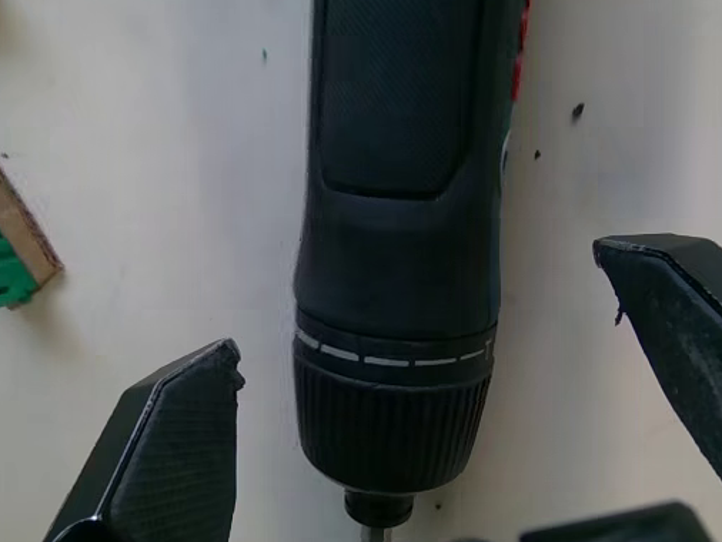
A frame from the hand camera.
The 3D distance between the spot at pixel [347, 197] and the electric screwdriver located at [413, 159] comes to 14 mm.
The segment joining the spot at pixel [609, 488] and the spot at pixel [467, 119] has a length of 109 mm.
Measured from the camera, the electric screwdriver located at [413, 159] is 96 mm away.
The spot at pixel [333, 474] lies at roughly 111 mm from the camera.
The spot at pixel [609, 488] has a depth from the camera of 145 mm.
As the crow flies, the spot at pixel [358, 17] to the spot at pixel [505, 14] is 24 mm.
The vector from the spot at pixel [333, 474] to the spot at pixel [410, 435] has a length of 17 mm.
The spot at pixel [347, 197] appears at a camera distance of 101 mm.
